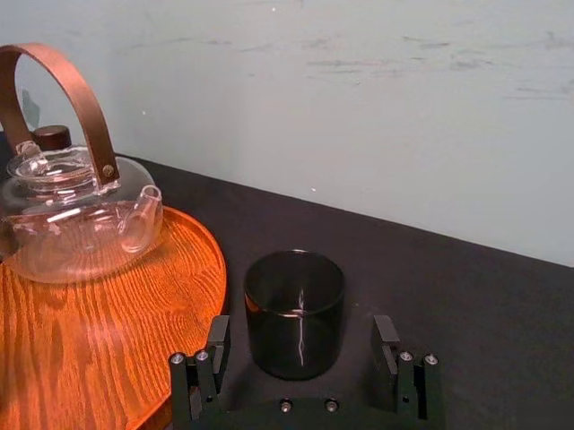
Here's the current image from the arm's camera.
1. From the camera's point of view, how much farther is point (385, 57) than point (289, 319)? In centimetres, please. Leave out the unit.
13.8
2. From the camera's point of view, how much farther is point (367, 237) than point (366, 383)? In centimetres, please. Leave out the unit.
14.3
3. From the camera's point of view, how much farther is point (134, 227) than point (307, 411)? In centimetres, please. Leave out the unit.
16.8
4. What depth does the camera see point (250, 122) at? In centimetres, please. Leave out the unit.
44.3
